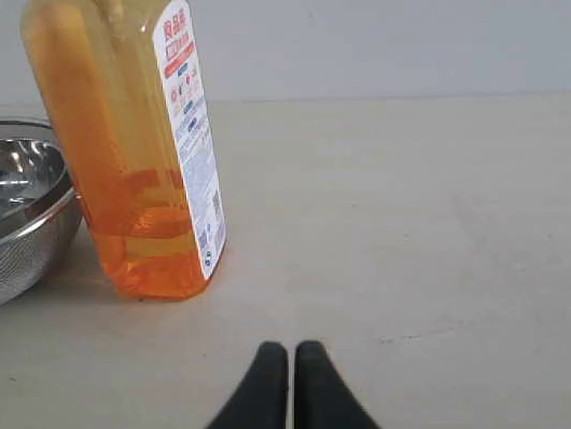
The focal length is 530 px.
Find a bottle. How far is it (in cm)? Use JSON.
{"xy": [114, 64], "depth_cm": 27.9}
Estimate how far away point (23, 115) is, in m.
0.632
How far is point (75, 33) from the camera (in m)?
0.273
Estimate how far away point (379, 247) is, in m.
0.402
